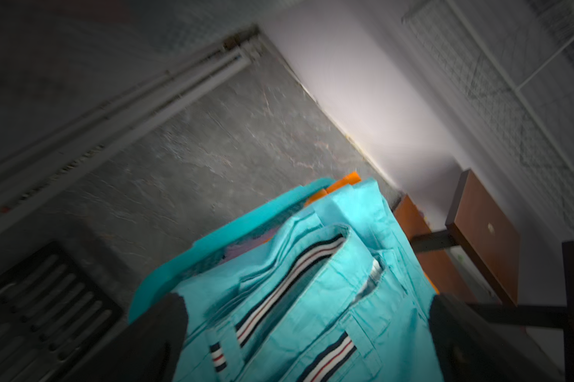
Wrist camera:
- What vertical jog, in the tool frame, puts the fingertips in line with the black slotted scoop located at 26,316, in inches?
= down by 5.3
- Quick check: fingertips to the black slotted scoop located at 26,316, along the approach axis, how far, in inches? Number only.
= 3.4
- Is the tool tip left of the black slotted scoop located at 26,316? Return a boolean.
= false
